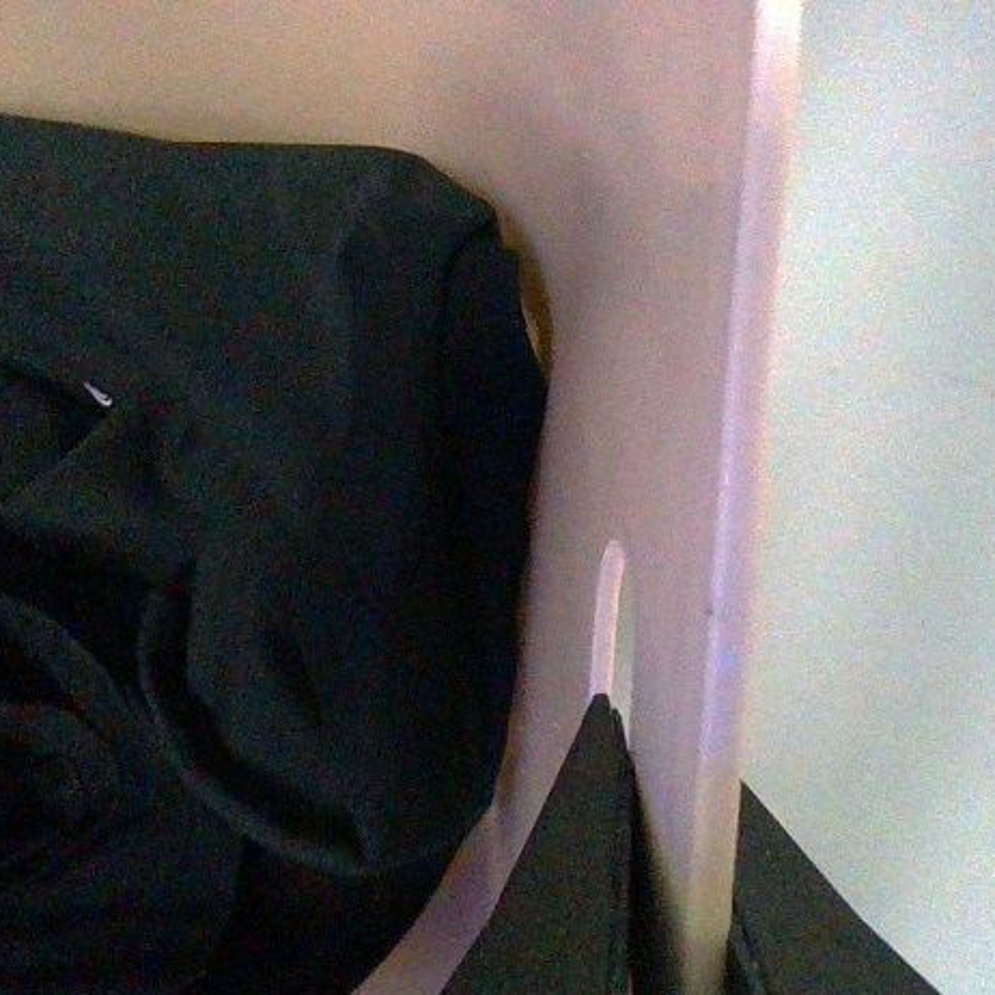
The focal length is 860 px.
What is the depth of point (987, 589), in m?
0.349
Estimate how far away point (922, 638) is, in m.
0.347
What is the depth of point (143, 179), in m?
0.216
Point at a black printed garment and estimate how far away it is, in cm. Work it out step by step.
Location: (199, 403)
Opposite edges: (197, 145), (197, 972)
Apparent size = 972 - 145 = 827 px
Actual size: about 21.8 cm
Distance from the camera = focal length * actual size / apparent size = 860 * 21.8 / 827 = 22.7 cm
